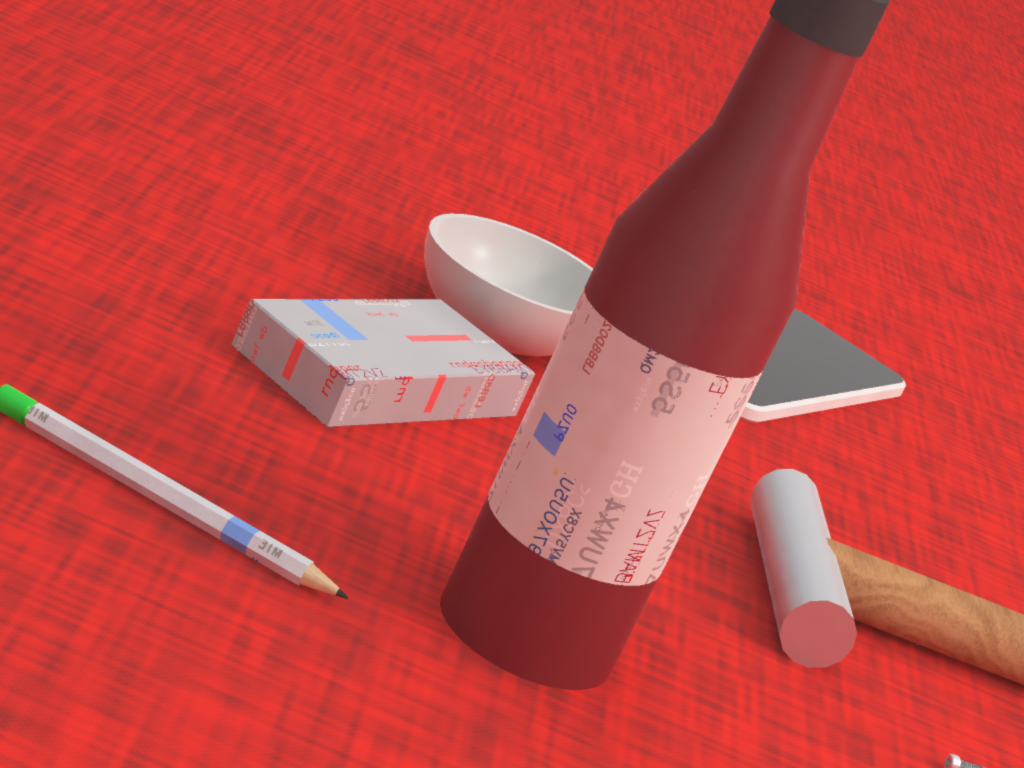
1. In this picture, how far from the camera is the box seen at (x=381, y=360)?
About 851 millimetres.
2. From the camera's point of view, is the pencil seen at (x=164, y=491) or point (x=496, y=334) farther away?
Point (x=496, y=334).
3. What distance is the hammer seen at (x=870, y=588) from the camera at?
About 854 millimetres.
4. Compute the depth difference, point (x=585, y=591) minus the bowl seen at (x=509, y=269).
About -302 millimetres.
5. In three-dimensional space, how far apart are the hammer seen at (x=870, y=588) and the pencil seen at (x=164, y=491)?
About 275 millimetres.
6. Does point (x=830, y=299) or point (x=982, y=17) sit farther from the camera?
Point (x=982, y=17).
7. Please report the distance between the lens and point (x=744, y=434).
About 1002 millimetres.
